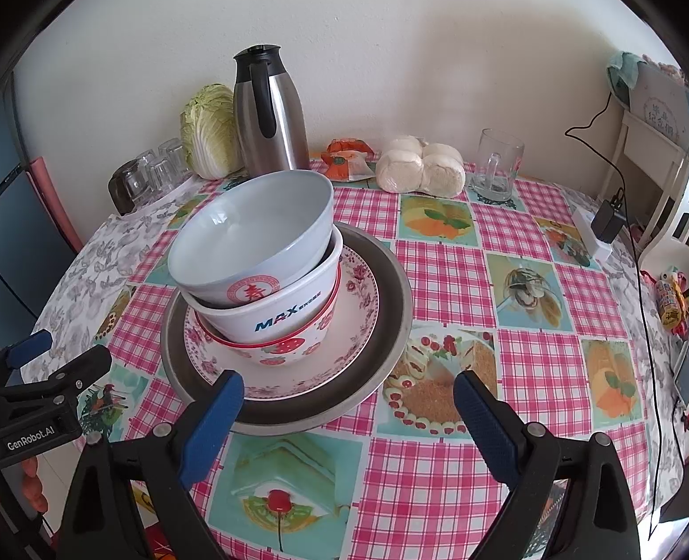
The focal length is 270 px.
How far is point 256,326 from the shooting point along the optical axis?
0.14 metres

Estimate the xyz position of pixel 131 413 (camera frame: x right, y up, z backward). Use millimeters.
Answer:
(-242, -145, -206)

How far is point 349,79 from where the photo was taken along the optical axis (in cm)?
47.4

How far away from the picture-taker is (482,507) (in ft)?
0.47

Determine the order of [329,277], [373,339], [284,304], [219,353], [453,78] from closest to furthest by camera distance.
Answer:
[284,304]
[329,277]
[373,339]
[219,353]
[453,78]

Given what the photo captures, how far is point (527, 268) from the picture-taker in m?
0.32

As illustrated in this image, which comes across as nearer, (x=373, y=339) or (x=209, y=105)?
(x=373, y=339)

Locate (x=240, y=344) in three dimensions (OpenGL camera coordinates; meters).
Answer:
(-0.065, -0.039, -0.157)

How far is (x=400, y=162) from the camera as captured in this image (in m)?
0.39

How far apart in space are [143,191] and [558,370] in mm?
884

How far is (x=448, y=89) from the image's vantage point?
449 millimetres

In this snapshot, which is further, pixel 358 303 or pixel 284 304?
pixel 358 303

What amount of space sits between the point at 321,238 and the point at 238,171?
53.4cm

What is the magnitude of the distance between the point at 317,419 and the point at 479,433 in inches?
4.31

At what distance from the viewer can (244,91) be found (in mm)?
356

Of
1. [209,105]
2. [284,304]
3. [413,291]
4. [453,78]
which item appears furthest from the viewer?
[453,78]

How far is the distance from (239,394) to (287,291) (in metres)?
0.06

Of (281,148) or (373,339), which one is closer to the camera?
(373,339)

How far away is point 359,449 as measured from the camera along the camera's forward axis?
196 millimetres

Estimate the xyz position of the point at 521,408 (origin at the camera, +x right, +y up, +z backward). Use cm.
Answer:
(17.3, -12.2, -20.0)

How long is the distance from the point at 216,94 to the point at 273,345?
503mm

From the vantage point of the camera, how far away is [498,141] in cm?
34.9

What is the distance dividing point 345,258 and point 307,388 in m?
0.14
